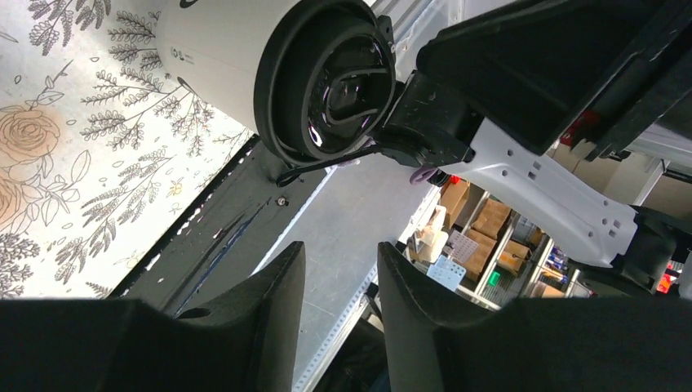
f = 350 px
1. Q: distance between the surface at 364,61 and the surface at 405,133? Use centimeters. Round it.
14 centimeters
2. Measure how far the surface at 558,102 and the surface at 601,207 are from each other. Use centimeters. Round it.
23 centimeters
3. Is the surface at 492,333 nearer the camera than the surface at 647,274, or is it the reverse?
The surface at 492,333
